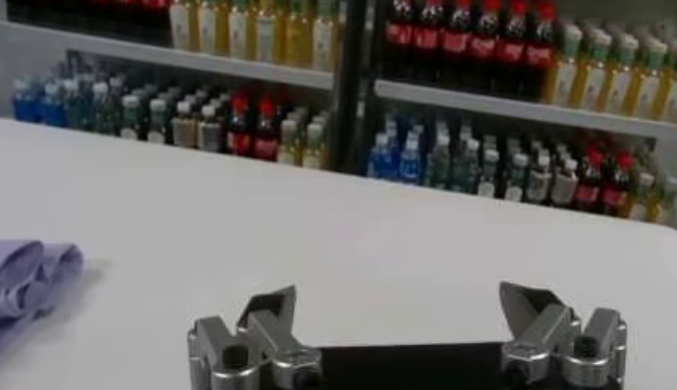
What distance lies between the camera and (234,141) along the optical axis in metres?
1.492

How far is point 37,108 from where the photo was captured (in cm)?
153.9

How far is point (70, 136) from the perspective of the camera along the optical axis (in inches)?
25.61

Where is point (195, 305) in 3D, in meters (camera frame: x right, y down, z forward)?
(-0.101, 0.080, 0.396)

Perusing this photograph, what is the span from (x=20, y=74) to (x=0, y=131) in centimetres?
111.8

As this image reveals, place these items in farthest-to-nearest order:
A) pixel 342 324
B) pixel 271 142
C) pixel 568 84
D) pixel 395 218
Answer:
1. pixel 271 142
2. pixel 568 84
3. pixel 395 218
4. pixel 342 324

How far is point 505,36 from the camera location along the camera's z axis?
1306 mm

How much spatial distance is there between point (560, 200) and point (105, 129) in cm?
126.1

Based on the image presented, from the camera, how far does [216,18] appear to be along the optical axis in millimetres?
1392

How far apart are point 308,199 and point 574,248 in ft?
0.914

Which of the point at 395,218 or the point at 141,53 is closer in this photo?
the point at 395,218

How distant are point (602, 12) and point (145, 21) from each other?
4.207ft

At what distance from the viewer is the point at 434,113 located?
161.1 cm

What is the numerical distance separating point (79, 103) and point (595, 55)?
1351 mm

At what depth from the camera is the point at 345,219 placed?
0.527m

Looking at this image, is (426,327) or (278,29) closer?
(426,327)

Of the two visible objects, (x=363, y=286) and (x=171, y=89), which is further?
(x=171, y=89)

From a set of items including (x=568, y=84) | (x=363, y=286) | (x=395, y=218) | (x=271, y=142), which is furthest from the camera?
(x=271, y=142)

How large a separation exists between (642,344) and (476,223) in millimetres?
203

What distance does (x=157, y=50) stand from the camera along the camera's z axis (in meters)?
1.405

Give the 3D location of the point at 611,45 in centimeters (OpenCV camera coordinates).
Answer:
(69.6, -38.2, 129.0)

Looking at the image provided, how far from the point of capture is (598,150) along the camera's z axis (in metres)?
1.440

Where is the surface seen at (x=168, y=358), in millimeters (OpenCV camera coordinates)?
(-107, 104, 349)
